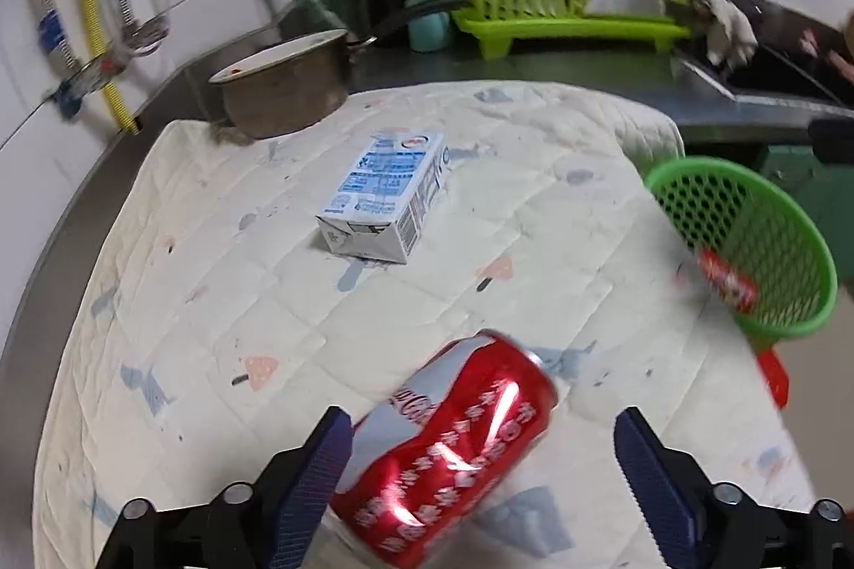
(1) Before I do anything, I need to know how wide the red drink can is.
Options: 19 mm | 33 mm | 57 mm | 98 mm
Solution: 57 mm
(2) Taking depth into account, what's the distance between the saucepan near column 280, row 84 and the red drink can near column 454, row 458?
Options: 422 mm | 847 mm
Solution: 422 mm
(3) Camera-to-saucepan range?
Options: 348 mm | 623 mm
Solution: 348 mm
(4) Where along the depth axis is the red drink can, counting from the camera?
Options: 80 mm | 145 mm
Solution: 145 mm
